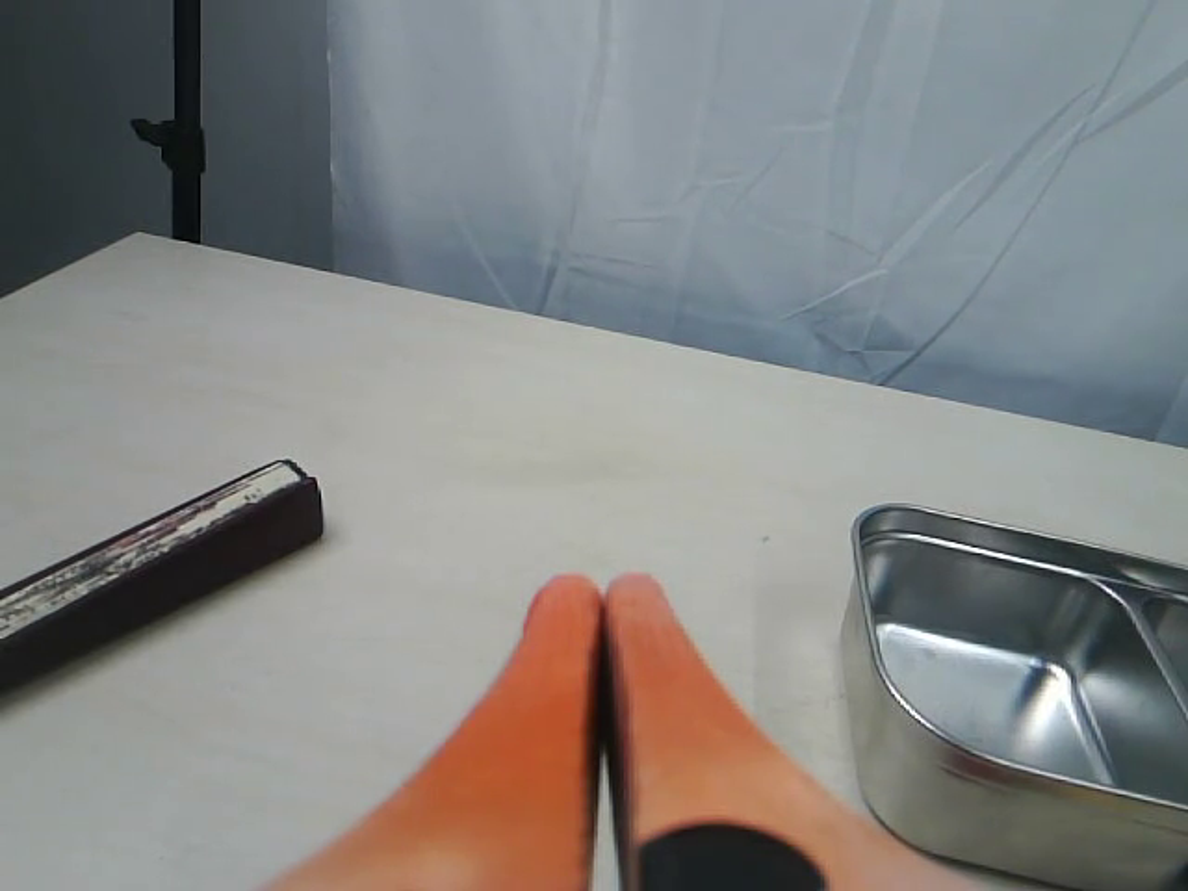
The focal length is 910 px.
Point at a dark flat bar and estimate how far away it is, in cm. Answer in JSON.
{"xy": [149, 567], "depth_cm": 36.7}
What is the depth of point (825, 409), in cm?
65.7
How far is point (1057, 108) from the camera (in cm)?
66.9
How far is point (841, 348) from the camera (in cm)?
78.0
